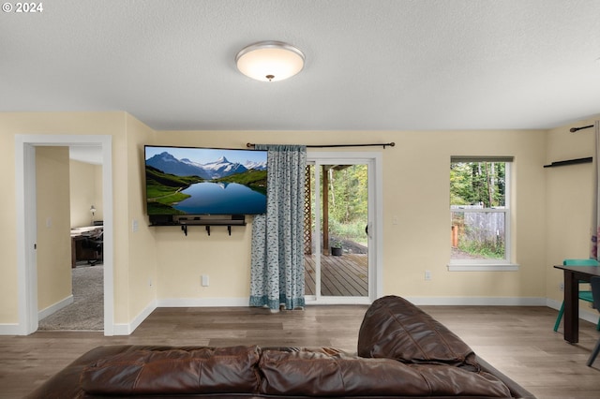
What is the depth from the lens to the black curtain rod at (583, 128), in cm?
338.2
